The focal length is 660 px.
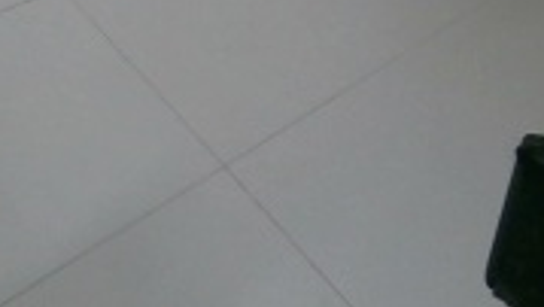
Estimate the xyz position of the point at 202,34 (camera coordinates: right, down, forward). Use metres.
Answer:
(-0.027, -0.044, 0.252)

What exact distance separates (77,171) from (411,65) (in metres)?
0.147

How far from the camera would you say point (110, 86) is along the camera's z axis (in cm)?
22.3

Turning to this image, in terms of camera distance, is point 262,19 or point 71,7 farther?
point 262,19

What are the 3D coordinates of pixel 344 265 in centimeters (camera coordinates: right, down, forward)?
(2.2, 3.6, 21.6)

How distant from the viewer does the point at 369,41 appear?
0.930ft

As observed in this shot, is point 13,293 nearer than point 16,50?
Yes

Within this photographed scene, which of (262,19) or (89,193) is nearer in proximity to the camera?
(89,193)

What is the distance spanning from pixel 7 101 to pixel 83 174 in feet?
0.118

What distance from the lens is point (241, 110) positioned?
238 millimetres

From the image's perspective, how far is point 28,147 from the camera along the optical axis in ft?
0.647

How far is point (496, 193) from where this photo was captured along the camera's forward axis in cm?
26.0

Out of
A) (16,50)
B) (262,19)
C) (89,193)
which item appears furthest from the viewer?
(262,19)

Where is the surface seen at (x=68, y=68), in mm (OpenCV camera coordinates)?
(-69, -30, 221)

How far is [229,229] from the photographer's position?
0.681 feet

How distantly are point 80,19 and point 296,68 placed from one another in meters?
0.082

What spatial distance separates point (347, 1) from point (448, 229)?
0.350ft

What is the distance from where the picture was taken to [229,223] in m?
0.209

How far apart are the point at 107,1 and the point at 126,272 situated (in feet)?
0.363

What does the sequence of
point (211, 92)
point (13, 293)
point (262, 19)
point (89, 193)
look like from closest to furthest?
1. point (13, 293)
2. point (89, 193)
3. point (211, 92)
4. point (262, 19)

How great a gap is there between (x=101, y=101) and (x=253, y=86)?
0.058 meters

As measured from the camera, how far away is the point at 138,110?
0.725ft

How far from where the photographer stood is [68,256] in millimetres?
181
